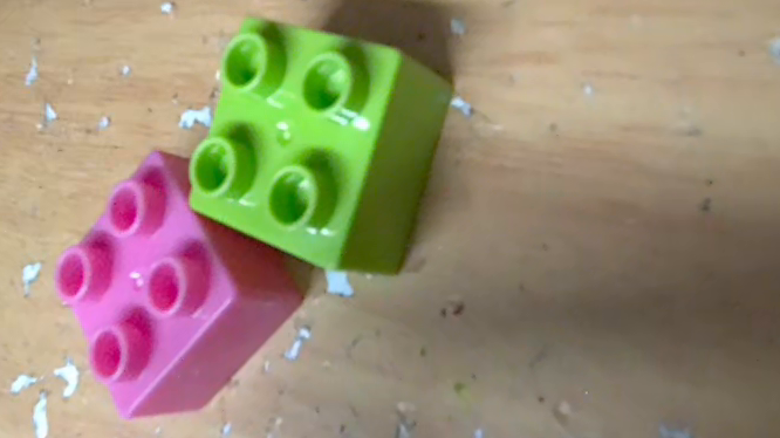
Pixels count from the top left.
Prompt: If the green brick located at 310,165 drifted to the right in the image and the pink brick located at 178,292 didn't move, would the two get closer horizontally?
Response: no

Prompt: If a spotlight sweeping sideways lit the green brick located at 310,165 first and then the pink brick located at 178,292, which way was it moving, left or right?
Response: left

